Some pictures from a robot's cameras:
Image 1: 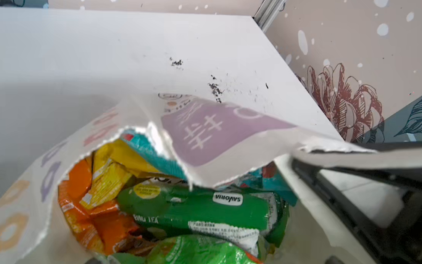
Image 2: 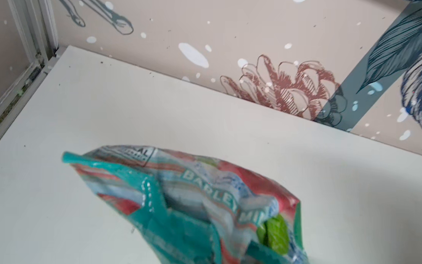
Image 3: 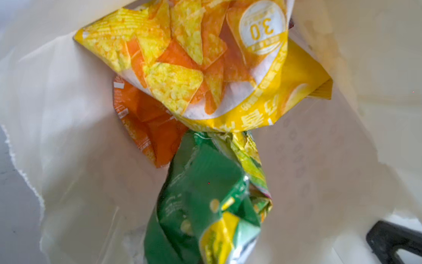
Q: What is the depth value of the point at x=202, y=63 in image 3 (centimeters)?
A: 11.2 cm
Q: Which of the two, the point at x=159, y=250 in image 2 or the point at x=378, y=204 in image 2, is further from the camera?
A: The point at x=378, y=204 in image 2
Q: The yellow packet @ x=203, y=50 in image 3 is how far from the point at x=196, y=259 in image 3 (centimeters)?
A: 7.7 cm
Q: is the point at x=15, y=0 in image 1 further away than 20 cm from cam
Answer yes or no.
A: Yes
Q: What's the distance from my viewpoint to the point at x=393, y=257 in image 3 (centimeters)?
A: 14.9 cm
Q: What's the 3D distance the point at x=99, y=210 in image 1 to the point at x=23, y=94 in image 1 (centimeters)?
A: 20.6 cm
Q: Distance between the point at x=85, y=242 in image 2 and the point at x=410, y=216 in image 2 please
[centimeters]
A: 53.6 cm
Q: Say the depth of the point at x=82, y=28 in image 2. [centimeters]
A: 45.3 cm
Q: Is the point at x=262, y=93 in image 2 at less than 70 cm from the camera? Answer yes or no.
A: Yes
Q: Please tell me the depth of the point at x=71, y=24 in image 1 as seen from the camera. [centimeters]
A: 43.9 cm
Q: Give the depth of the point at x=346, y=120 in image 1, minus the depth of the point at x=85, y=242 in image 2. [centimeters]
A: 36.3 cm
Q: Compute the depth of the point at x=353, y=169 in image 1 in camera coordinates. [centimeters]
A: 13.6 cm
